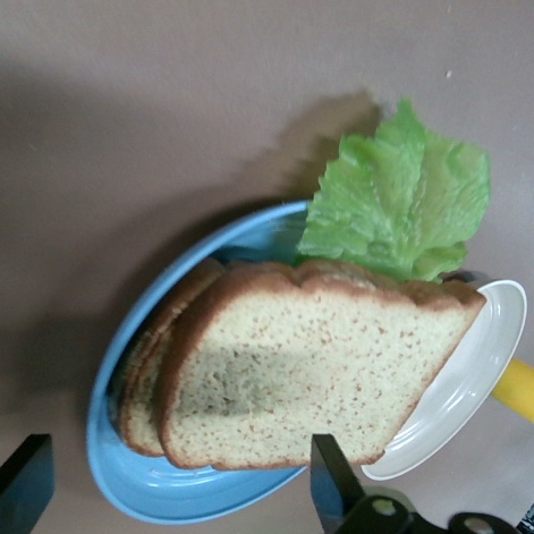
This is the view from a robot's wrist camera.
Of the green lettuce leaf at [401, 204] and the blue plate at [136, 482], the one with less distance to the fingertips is the blue plate.
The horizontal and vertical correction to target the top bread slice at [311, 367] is 5 cm to the right and 2 cm up.
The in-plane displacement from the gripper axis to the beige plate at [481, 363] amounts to 27 cm to the right and 4 cm down.
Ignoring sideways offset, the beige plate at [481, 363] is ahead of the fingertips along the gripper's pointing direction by 25 cm.
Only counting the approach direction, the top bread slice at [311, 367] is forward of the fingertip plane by 3 cm.
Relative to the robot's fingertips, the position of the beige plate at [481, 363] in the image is higher.
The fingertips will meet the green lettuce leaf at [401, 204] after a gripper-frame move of 10 cm to the right, 9 cm up and 5 cm forward.
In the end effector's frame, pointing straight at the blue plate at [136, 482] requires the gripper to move down.
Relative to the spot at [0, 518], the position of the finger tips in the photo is higher.
